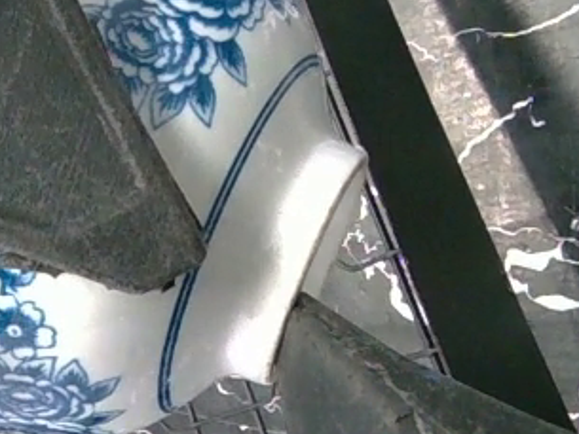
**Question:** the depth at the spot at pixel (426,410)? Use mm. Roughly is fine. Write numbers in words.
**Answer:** ninety-four millimetres

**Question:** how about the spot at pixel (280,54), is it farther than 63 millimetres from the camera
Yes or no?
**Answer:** yes

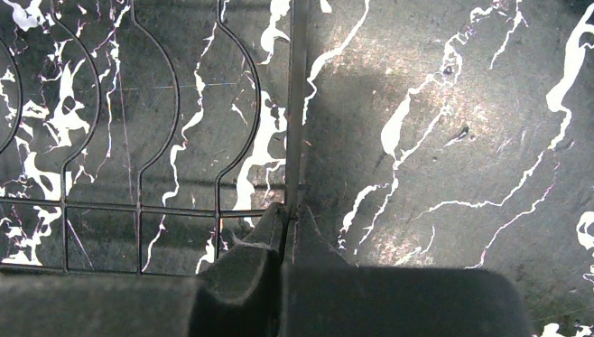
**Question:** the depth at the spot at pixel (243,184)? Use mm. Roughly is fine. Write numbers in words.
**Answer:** one hundred ninety-one millimetres

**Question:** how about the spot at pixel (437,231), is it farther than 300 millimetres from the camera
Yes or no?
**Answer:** no

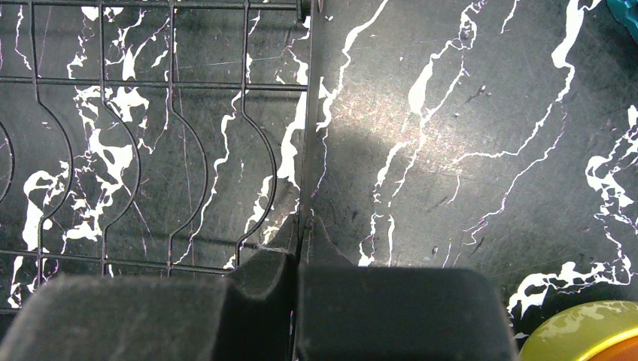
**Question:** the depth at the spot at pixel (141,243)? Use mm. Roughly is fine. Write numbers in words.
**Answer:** one hundred ninety-two millimetres

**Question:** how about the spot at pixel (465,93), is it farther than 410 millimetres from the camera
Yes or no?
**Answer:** no

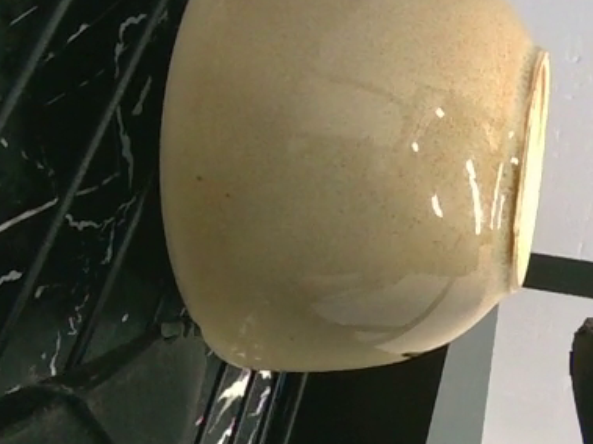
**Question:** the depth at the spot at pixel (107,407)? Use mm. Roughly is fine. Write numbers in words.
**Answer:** one hundred eight millimetres

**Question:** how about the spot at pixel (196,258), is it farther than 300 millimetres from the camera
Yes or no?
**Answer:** no

